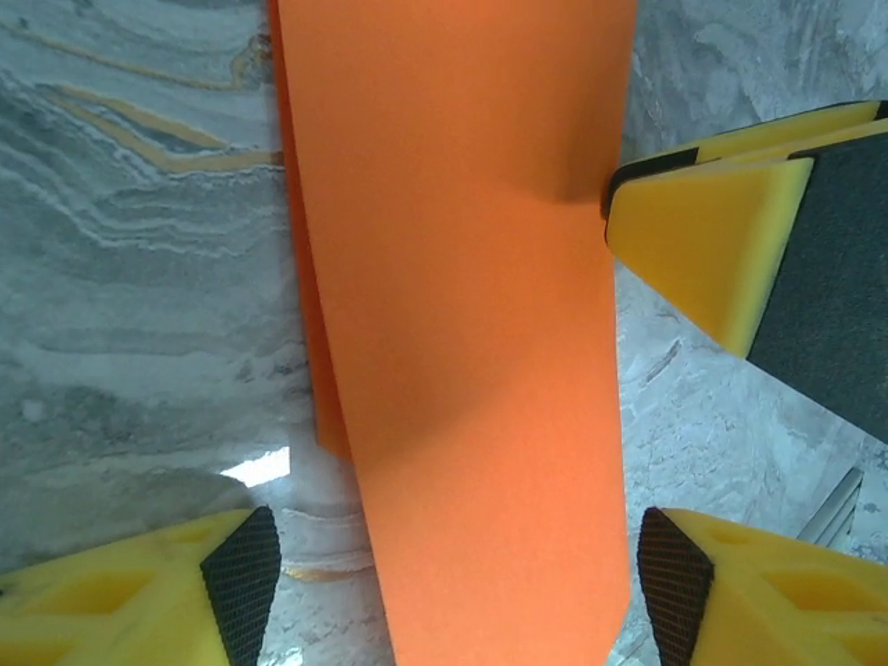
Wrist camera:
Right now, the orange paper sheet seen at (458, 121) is 3.0 in from the gripper tips.
